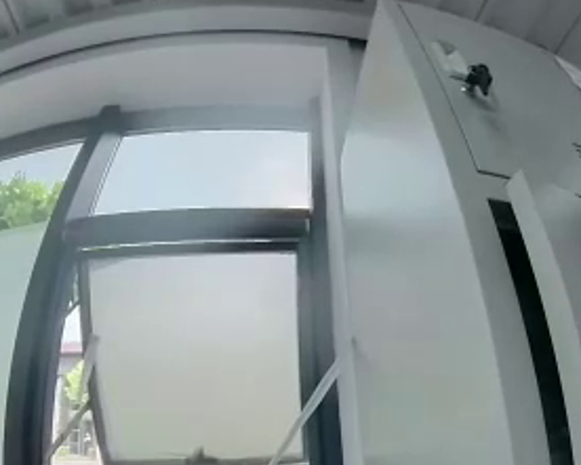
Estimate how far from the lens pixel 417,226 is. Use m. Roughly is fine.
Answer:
0.30 m
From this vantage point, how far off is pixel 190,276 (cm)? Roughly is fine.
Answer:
113 cm
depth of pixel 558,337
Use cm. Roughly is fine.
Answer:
14 cm
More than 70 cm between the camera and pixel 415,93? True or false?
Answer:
false
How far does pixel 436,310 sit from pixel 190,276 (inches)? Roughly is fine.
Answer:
40 in
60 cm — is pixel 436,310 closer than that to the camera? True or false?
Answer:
true
